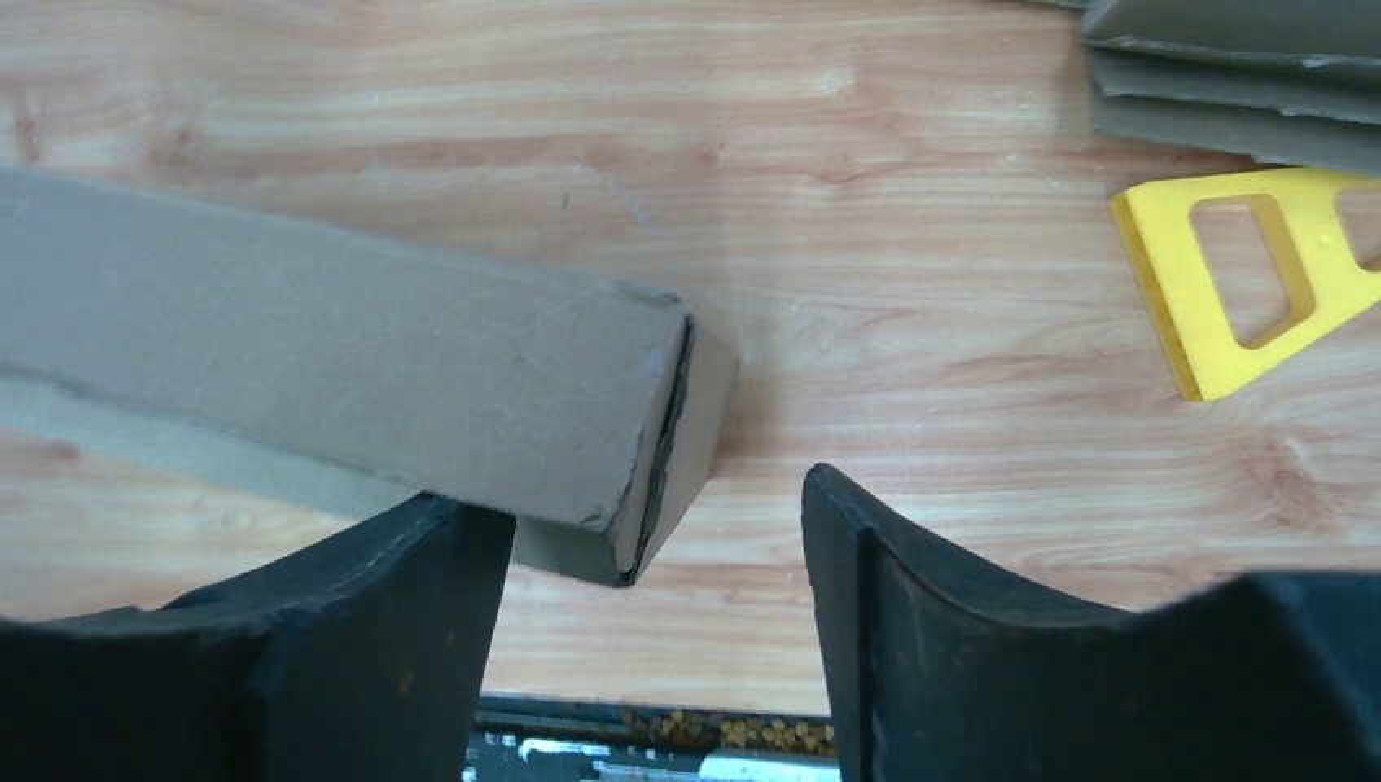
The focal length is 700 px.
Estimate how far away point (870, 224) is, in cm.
32.0
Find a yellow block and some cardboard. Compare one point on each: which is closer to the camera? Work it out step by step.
Yellow block: at (1331, 285), depth: about 28.2 cm
Cardboard: at (549, 419), depth: about 12.5 cm
Compare the depths: 12.5 < 28.2
Closer to the camera: cardboard
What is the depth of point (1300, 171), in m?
0.28
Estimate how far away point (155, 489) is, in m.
0.36
